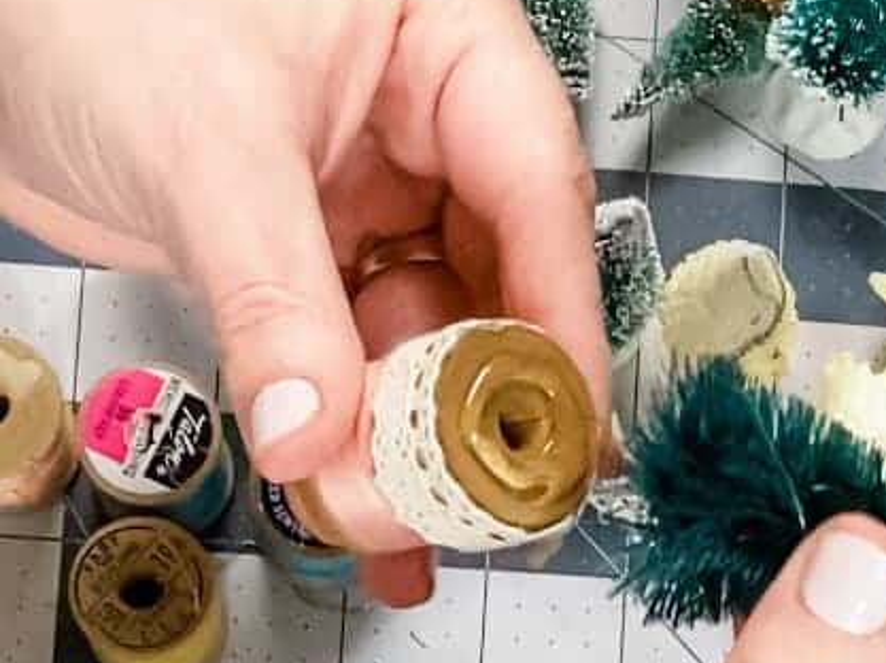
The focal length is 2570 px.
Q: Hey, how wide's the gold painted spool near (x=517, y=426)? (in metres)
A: 0.03
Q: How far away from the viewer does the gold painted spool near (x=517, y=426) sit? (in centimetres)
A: 40
